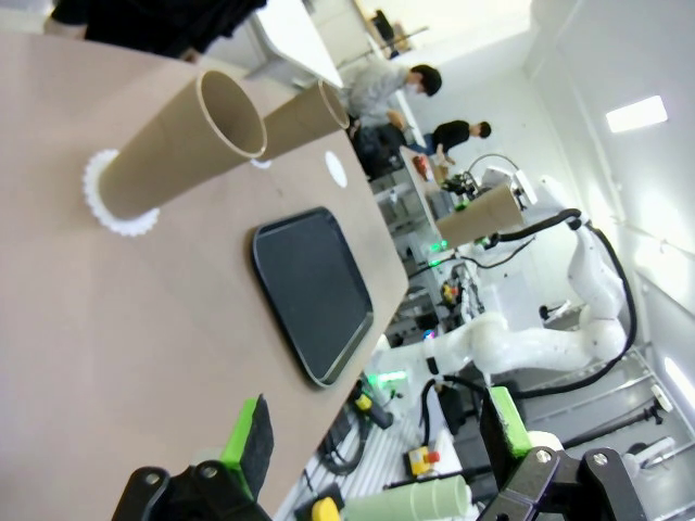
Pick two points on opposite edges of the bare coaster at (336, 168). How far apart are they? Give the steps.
True size: about 10.2 cm
Edge pixels: (326, 151), (344, 187)
Size in the image = sqrt((344 - 326)^2 + (187 - 151)^2) = 40 px
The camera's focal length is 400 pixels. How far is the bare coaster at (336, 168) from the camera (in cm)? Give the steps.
Depth = focal length * true size / size in the image = 400 * 10.2 / 40 = 102.0 cm
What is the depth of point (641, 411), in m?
2.965
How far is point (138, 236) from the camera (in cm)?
36.5
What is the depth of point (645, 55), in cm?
194.9
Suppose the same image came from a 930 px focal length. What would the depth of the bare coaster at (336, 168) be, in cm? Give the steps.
Depth = focal length * true size / size in the image = 930 * 10.2 / 40 = 237.2 cm
